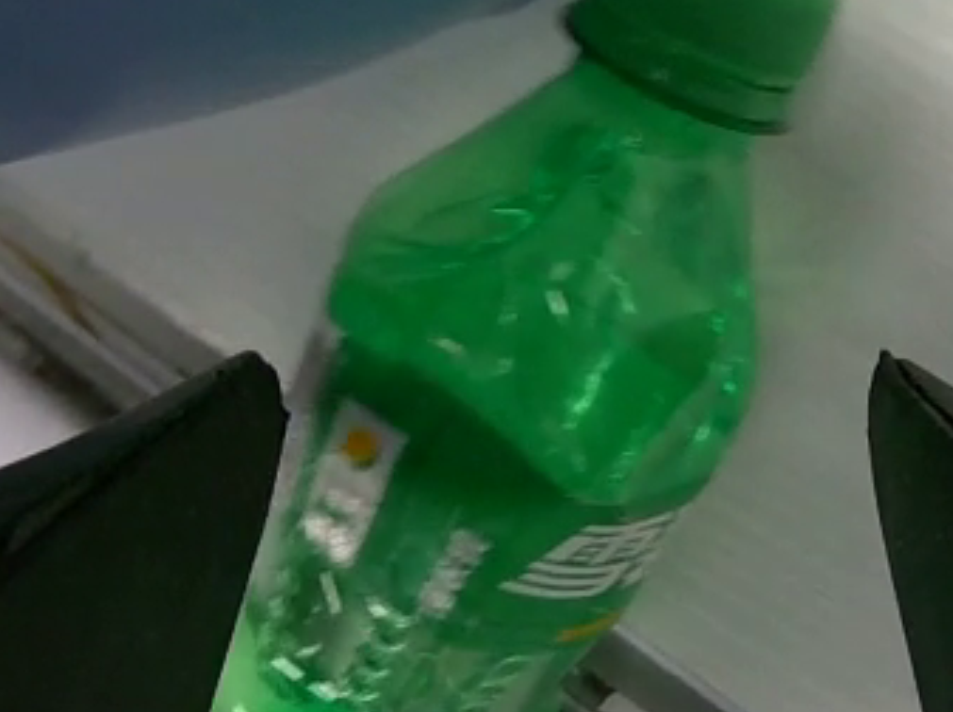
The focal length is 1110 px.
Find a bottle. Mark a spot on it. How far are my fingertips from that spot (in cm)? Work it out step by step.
Where the fingertips would meet: at (573, 386), depth ~ 14.9 cm
Bottle: at (535, 388), depth ~ 13.6 cm
Forward = object depth - fingertip depth = 13.6 - 14.9 = -1.3 cm
Right of the fingertips ~ -0.4 cm
Down from the fingertips ~ -0.1 cm
Total distance = sqrt(forward**2 + right**2 + down**2) = sqrt((-1.3)**2 + (-0.4)**2 + (-0.1)**2) = 1.4 cm
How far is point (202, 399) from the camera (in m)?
0.125
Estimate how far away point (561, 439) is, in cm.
13.6
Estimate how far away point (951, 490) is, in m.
0.117
